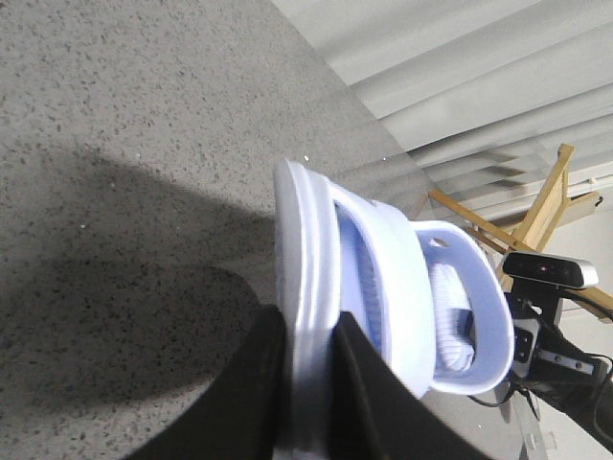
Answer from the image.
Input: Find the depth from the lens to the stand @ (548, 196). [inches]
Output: 32.9 in
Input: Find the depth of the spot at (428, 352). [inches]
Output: 5.8 in
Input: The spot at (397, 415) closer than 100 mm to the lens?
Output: yes
